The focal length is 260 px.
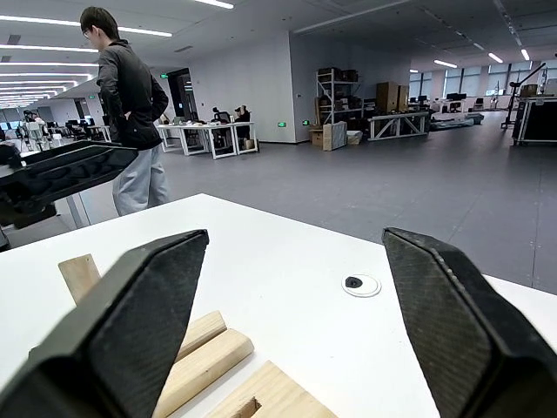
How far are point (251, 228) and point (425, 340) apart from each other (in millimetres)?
580

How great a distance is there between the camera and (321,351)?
12.12 inches

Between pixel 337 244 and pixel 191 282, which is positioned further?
pixel 337 244

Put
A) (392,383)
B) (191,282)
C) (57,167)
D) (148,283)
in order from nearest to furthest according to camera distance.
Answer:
(148,283) < (191,282) < (57,167) < (392,383)

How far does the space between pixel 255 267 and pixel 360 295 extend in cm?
19.1

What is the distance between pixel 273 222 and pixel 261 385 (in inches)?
17.36

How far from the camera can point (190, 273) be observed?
0.087 metres

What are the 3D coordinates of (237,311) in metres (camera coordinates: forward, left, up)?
(0.380, 0.074, -0.129)

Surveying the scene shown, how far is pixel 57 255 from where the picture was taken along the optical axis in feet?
1.928

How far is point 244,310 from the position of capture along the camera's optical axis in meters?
0.380

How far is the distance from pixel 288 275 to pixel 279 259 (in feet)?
0.194

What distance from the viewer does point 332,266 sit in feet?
1.521

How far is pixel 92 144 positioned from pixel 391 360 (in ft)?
1.172

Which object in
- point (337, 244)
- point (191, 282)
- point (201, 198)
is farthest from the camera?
point (201, 198)

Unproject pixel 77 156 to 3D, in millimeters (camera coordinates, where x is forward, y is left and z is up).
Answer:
(213, 171, 53)

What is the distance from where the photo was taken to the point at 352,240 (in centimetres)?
54.5

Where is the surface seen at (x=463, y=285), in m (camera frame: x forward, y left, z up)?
(0.060, -0.040, -0.014)

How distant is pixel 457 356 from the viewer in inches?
2.34

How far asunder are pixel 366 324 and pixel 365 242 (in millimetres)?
219

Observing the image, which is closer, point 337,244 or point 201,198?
point 337,244

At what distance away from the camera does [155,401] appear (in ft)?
0.216

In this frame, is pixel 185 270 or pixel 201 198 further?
pixel 201 198

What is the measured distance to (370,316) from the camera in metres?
0.350
